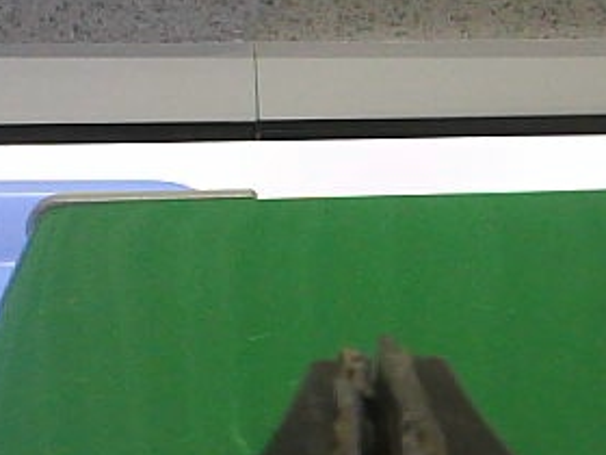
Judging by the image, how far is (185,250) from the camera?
34.8 cm

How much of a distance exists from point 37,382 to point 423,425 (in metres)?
0.21

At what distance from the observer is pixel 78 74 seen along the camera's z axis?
553 mm

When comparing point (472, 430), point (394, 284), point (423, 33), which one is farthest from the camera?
point (423, 33)

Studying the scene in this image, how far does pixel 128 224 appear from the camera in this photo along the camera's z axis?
1.193ft

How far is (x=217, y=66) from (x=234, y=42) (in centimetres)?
1.7

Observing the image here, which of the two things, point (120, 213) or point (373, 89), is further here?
point (373, 89)

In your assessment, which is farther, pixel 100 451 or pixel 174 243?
pixel 174 243

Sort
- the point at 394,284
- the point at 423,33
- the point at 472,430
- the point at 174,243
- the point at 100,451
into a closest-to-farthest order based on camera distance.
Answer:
1. the point at 472,430
2. the point at 100,451
3. the point at 394,284
4. the point at 174,243
5. the point at 423,33

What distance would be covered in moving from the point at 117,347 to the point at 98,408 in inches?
1.03

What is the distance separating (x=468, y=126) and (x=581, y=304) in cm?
26.7

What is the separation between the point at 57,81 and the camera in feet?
1.82

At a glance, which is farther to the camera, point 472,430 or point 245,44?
point 245,44

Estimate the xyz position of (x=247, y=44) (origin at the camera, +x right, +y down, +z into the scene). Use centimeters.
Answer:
(-2.8, -9.4, 54.2)

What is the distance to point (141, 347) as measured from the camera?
0.31 meters

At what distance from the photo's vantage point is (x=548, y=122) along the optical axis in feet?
1.86

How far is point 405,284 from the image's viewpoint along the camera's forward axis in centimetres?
32.7

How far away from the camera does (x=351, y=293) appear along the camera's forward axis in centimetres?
32.5

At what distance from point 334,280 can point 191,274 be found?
0.04 metres

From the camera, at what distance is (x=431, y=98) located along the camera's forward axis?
22.09 inches

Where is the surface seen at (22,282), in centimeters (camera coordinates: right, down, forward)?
(-8.6, 1.7, 33.7)

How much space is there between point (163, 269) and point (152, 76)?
236 mm

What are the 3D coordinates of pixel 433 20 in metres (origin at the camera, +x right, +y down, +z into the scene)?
(0.067, -0.105, 0.534)
